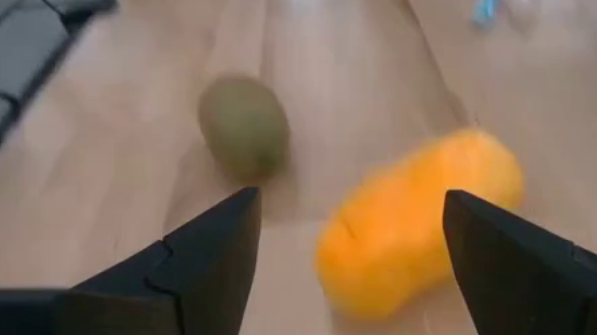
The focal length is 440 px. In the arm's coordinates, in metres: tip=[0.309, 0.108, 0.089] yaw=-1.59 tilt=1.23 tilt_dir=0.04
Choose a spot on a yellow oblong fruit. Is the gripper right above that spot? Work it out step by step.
Yellow oblong fruit: pixel (381, 260)
Going straight down, the gripper lands: below the image
Gap right in the image ≈ 0.004 m
Gap up in the image ≈ 0.022 m
Image right, in the arm's axes = (cos(yaw), sin(yaw)) = (cos(-1.59), sin(-1.59)) = (-0.019, -1.000)
Image up, in the arm's axes = (-sin(yaw), cos(yaw)) = (1.000, -0.019)
Move = gap right · image right + gap up · image up = 0.004 · (-0.019, -1.000) + 0.022 · (1.000, -0.019) = (0.022, -0.004) m
New position = tip + move = (0.309, 0.108) + (0.022, -0.004) = (0.331, 0.104) m
Length of the move = √(0.022² + (-0.004)²) = 0.022 m
Lined up (within 0.02 m)? 0.022 ≥ 0.02, so no
